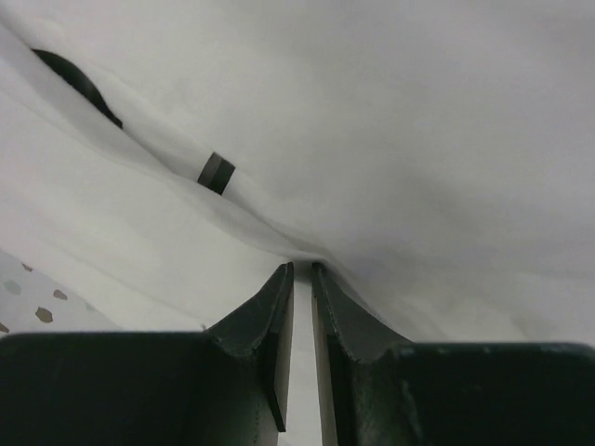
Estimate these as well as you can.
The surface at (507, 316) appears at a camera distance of 13.7 cm.
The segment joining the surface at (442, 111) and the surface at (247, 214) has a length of 8.0 cm.
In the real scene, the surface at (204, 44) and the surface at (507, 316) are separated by 14.5 cm, point to point.
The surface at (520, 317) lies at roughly 13.5 cm from the camera.
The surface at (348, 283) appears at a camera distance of 14.9 cm.
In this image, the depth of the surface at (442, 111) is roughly 10.9 cm.
